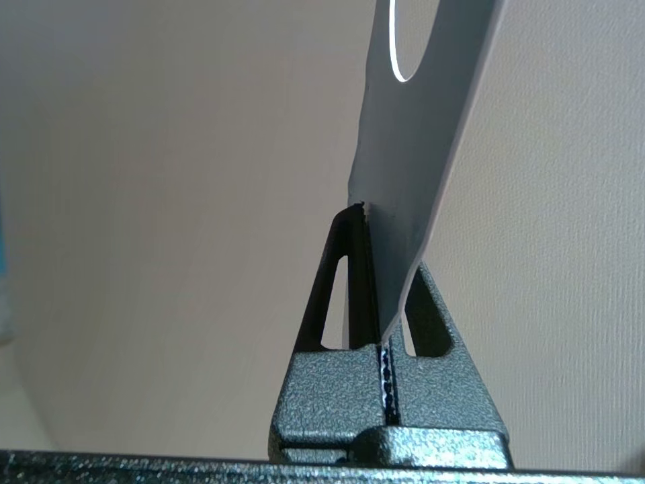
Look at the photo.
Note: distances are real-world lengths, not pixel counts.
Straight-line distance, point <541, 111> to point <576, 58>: 0.7 inches.
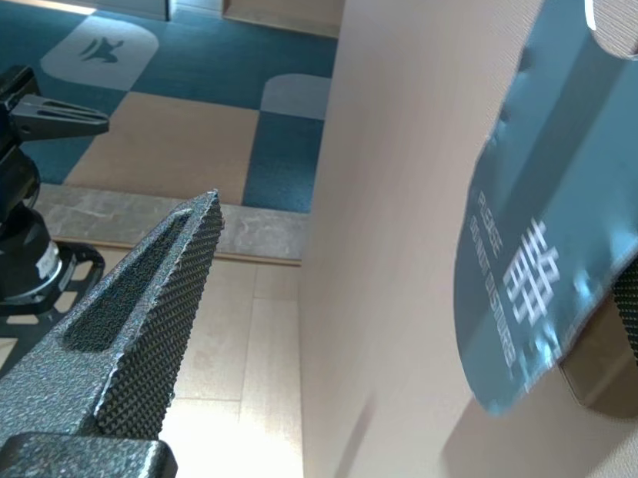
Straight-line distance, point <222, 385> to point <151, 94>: 57.2 inches.
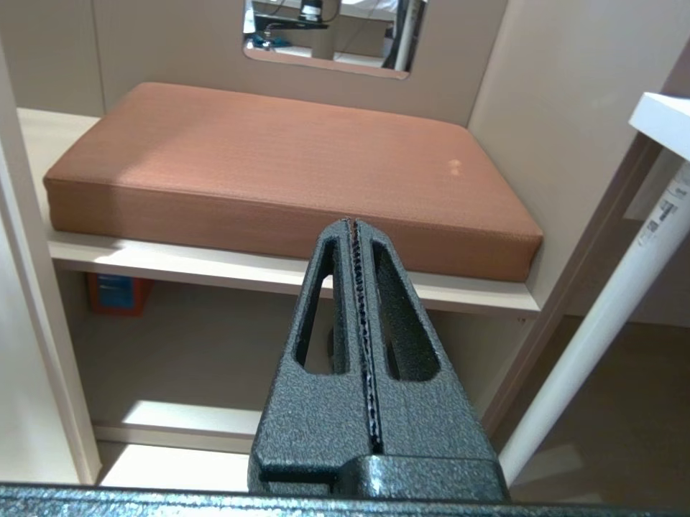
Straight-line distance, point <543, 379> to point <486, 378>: 3.6 inches.
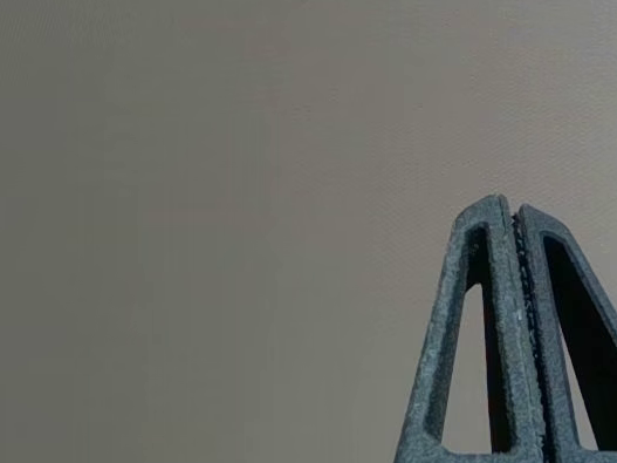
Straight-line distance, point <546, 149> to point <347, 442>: 10.2 inches.
